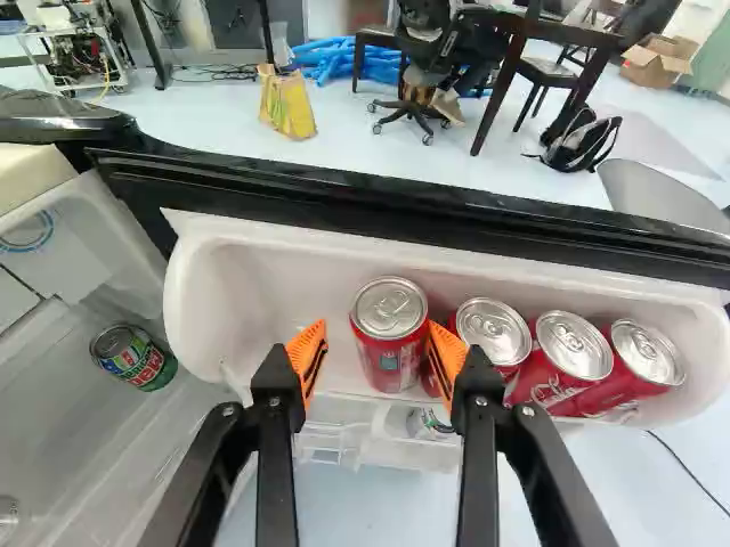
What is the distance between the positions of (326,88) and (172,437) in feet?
9.486

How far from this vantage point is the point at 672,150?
2.705m

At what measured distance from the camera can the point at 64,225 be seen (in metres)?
0.195

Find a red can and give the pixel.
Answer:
(391, 343)

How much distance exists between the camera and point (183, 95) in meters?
2.071

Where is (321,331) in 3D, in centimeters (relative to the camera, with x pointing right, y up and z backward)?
(-3.6, -3.1, -18.0)

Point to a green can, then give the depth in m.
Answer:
[136, 358], 0.363 m

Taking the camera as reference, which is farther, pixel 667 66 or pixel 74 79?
pixel 667 66

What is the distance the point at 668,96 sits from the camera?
430.3 centimetres

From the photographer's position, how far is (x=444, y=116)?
223.0 cm

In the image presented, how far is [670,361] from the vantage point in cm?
19.3

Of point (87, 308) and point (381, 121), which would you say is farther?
point (381, 121)

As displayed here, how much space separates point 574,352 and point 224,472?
21.6 cm

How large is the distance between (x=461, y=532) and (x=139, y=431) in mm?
513

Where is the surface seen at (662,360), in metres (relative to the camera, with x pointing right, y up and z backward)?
(0.207, -0.055, -0.192)

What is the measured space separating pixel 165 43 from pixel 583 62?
3606 millimetres

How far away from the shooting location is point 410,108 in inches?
82.01

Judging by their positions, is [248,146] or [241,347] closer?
[241,347]

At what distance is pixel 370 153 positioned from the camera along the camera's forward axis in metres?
1.828
